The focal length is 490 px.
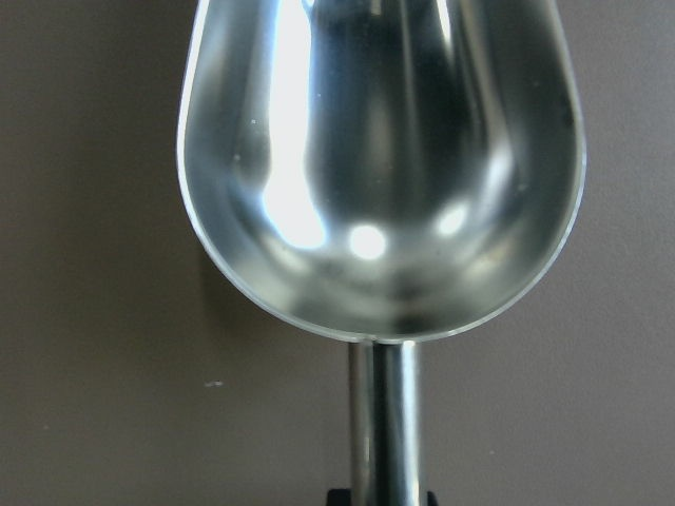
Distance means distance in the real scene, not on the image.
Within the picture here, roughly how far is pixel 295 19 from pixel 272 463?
0.475ft

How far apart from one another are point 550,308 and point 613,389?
3.7 cm

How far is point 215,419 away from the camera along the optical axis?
167mm

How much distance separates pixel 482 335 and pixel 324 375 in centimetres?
5.5

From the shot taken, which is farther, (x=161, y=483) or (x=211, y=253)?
(x=161, y=483)

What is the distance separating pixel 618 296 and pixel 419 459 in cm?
9.5

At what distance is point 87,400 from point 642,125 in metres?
0.21

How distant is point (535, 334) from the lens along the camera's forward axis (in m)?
0.17

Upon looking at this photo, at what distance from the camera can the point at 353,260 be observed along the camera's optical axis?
14.5 centimetres

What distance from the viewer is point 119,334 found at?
164 millimetres

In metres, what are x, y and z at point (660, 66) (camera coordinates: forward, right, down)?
(0.158, 0.105, -0.060)

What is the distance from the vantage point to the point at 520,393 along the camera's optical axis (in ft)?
0.55

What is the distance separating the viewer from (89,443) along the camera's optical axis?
0.17m

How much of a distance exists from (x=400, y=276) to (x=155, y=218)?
0.08m

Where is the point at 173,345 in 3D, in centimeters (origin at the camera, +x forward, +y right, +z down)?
(16.5, -5.6, 3.2)

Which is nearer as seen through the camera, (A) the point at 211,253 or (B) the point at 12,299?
(A) the point at 211,253

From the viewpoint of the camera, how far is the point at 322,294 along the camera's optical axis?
0.14 metres

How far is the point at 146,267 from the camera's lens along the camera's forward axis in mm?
162

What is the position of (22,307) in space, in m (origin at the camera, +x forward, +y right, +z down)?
(0.163, -0.106, 0.019)

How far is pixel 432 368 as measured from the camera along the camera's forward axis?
166mm

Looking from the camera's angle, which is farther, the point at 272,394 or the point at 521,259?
the point at 272,394
